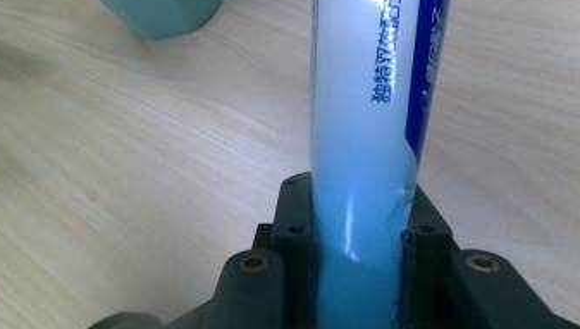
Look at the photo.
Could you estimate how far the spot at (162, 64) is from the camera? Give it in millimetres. approx. 237 mm
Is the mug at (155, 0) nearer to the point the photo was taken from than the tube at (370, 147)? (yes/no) no
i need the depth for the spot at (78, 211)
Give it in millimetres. approx. 206 mm
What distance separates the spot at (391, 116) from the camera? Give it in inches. approx. 3 in
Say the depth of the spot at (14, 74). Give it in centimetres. approx. 27 cm
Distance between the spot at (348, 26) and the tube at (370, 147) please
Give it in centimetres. approx. 2 cm
